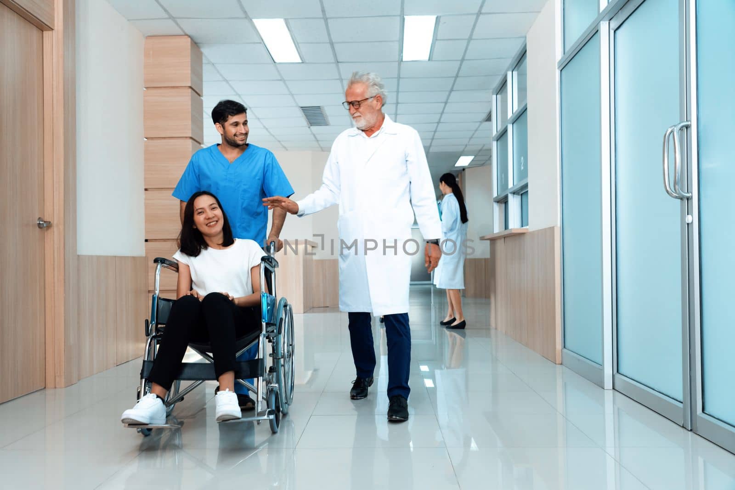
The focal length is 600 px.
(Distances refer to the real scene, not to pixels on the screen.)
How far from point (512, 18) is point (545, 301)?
220cm

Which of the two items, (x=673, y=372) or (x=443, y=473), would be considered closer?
(x=443, y=473)

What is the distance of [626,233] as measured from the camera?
2.92m

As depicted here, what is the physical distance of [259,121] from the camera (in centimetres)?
793

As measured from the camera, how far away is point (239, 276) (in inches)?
95.1

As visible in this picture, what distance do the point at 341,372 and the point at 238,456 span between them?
168 cm

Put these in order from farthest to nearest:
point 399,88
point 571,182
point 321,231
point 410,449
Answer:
point 321,231
point 399,88
point 571,182
point 410,449

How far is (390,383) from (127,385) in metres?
1.65

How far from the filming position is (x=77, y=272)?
11.6ft

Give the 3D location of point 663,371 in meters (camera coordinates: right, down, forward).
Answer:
(1.24, 0.53, 2.53)

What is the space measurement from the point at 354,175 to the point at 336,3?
2.29 m

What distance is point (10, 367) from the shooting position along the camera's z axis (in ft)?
9.86

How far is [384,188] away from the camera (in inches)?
104

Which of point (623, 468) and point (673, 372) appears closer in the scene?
point (623, 468)

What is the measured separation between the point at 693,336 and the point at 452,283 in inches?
152

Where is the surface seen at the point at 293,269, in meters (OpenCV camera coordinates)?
(-0.96, 0.31, 7.78)

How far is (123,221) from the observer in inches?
172

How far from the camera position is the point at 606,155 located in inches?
122

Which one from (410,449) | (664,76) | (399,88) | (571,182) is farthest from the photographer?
(399,88)

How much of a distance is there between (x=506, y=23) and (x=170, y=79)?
2710 mm

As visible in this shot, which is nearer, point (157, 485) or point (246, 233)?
point (157, 485)

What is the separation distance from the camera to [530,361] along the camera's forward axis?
3.97 meters

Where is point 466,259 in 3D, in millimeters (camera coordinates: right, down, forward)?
(2080, 310, 12703)
